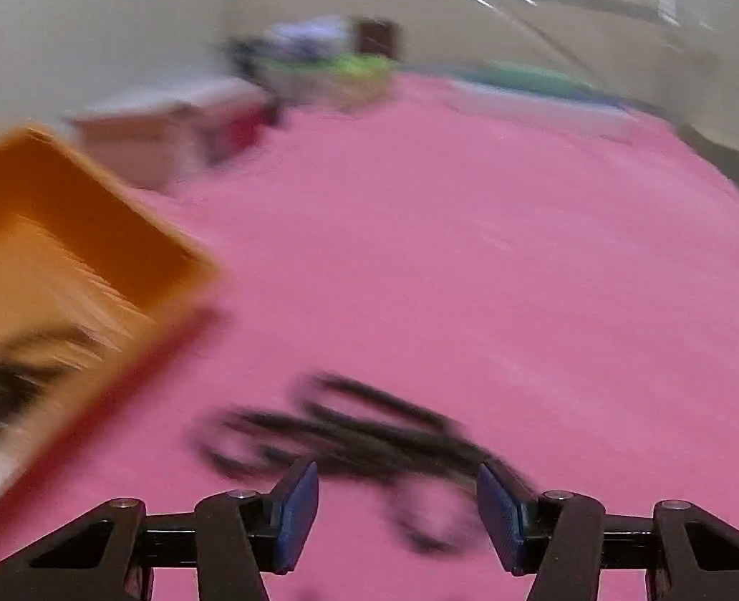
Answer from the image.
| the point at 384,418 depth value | 272 millimeters |
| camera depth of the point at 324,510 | 221 millimeters |
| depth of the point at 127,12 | 1378 millimeters |
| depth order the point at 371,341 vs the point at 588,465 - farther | The point at 371,341 |
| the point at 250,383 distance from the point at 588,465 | 187 millimeters |
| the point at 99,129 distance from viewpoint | 562 millimeters |
